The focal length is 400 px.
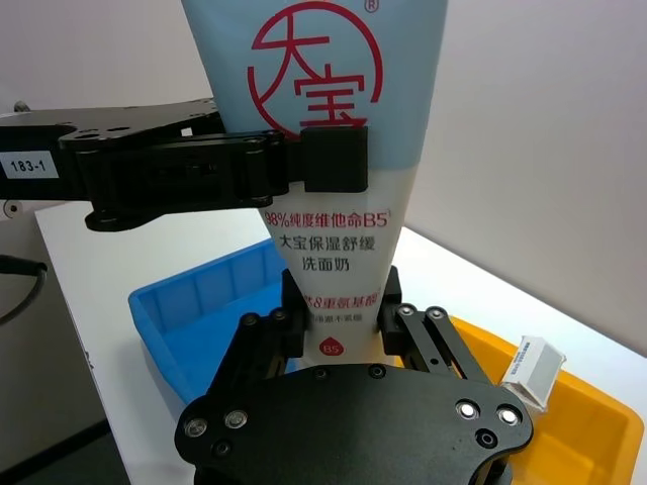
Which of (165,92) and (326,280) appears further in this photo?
(165,92)

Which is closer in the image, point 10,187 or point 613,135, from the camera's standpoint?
point 10,187

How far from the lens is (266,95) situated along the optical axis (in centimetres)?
10.9

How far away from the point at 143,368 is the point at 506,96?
529 millimetres

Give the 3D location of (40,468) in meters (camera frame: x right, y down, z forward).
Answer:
(-0.721, 0.576, 1.004)

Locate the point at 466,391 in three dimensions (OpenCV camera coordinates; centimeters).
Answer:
(4.1, 4.3, 11.4)

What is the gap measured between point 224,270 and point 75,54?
21.06 inches

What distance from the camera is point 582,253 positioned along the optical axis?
47.5 cm

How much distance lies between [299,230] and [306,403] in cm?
5.6

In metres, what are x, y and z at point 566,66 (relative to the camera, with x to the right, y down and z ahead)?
(0.258, -0.188, 0.419)

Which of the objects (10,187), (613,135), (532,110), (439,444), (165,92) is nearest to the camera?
(439,444)

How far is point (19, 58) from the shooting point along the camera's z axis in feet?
2.20

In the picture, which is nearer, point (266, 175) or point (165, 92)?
point (266, 175)

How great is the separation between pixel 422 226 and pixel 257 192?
0.60 metres

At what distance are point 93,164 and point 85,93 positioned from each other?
792 mm

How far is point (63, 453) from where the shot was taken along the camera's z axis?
1.03m

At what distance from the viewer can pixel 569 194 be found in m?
0.46

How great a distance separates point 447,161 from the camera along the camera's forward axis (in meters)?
0.58

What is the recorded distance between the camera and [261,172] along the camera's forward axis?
101 millimetres

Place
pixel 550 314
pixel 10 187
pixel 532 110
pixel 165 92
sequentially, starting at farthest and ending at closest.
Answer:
pixel 165 92 > pixel 550 314 > pixel 532 110 > pixel 10 187

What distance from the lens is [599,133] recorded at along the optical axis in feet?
1.37

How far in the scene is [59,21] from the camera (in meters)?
0.67

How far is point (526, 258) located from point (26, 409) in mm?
1116
